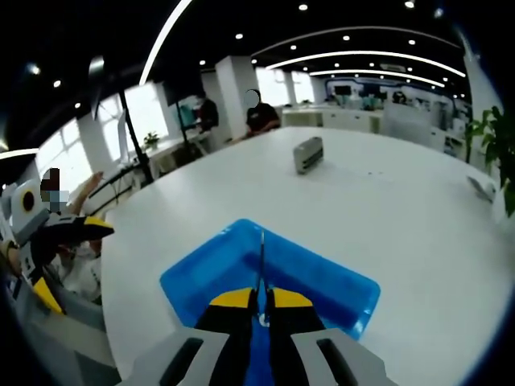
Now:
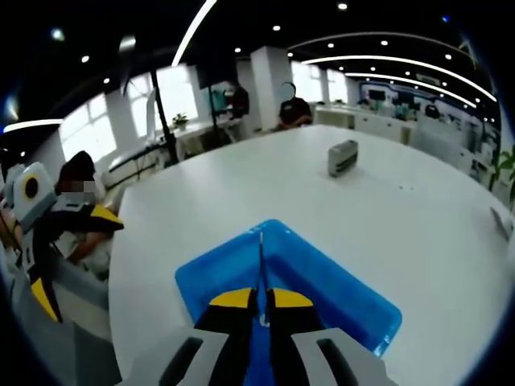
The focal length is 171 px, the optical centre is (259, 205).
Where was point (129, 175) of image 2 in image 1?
[108, 201]
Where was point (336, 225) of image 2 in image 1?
[307, 217]
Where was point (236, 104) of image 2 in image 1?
[204, 117]
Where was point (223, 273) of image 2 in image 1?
[204, 276]
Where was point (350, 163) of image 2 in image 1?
[316, 159]
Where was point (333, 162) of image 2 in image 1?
[299, 160]
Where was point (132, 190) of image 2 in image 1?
[113, 213]
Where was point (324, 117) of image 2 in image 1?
[292, 119]
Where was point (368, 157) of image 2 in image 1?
[334, 150]
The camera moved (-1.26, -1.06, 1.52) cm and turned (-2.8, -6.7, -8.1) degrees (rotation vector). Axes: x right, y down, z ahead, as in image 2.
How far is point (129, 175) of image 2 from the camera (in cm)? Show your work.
In image 1: (108, 201)
Lens distortion: too large to triangulate
Estimated depth ≈ 309.3 cm
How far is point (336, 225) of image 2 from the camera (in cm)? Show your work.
In image 1: (307, 217)
Lens distortion: too large to triangulate
Estimated depth ≈ 23.9 cm
